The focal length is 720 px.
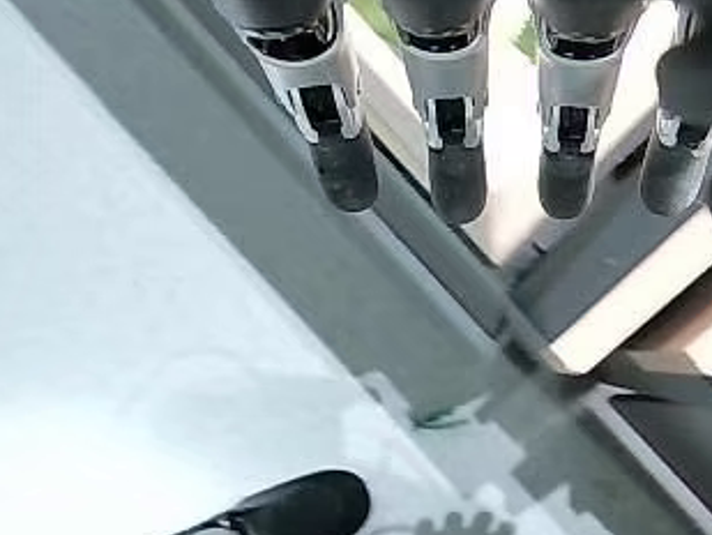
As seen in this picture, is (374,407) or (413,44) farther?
(374,407)

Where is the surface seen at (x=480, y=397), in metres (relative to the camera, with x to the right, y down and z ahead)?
(0.117, 0.125, 0.683)

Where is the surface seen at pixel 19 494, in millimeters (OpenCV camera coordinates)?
(-265, 187, 642)

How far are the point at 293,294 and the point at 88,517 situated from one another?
25.1 cm

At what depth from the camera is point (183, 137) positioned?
0.753 metres

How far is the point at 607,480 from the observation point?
0.663 metres

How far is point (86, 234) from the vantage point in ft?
2.342

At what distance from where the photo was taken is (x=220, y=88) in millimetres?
775

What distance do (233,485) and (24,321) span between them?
22.0cm

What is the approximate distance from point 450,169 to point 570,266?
5.23 inches

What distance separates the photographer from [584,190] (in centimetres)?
17.8

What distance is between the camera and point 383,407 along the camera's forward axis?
67.3 cm

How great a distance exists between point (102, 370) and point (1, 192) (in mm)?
177

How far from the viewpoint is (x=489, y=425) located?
67.4cm

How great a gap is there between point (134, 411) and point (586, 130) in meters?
0.575

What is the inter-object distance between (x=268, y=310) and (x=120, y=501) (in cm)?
20.1

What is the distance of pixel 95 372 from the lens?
67.3 centimetres

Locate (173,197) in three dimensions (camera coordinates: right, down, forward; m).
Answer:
(-0.159, -0.059, 0.732)

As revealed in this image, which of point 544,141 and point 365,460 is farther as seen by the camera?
point 365,460

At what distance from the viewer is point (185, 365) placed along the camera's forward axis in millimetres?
676
